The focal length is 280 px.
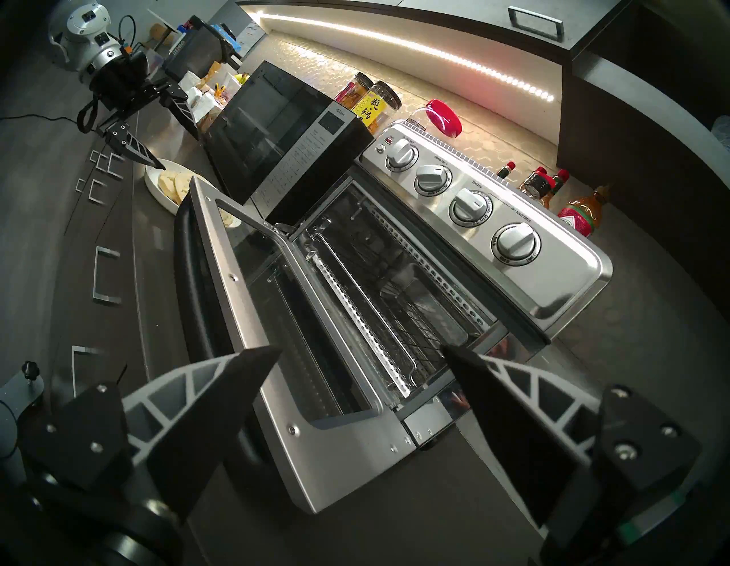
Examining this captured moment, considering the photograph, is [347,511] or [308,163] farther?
[308,163]

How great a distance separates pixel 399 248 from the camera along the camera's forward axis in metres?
0.390

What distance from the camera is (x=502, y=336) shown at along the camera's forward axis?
288 millimetres

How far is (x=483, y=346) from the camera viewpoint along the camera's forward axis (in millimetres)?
294

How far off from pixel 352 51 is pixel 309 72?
10.78 inches

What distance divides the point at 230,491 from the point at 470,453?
508 mm

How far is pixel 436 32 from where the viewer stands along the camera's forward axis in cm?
58.6

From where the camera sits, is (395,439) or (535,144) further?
(535,144)

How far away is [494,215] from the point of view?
310mm

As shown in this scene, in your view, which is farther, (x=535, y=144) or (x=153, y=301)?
(x=535, y=144)

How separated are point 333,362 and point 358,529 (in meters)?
0.190

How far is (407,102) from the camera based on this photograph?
914 mm

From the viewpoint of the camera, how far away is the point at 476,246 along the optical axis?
0.311 meters

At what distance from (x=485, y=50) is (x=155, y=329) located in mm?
766

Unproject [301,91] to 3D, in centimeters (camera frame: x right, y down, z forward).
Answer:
(-12.8, -39.8, 55.7)

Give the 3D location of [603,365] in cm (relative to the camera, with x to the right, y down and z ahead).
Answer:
(49.7, 18.1, 49.0)

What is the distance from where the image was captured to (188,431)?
0.066 m
